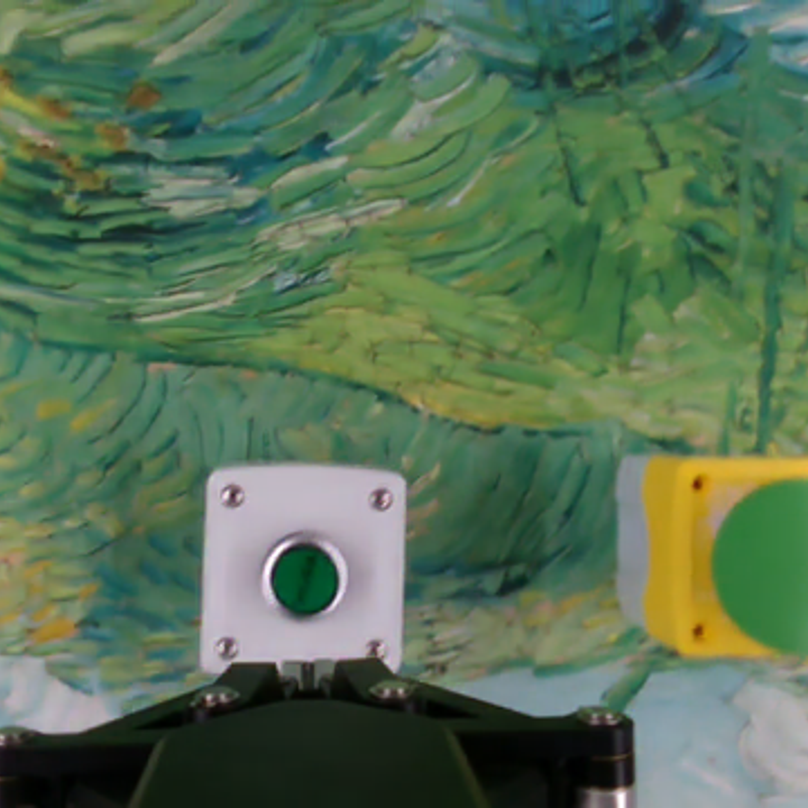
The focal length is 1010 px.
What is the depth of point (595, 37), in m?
0.415
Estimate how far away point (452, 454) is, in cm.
41.5
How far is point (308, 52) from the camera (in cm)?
41.2
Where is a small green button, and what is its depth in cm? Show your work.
Position in the image: (306, 571)
Edges: (289, 548), (321, 612)
Size in the image = √((321 − 289)² + (612 − 548)²) = 72 px
Physical size ≈ 2.3 cm
Depth = focal length × physical size / size in the image = 1010 × 2.3 / 72 = 32.3 cm
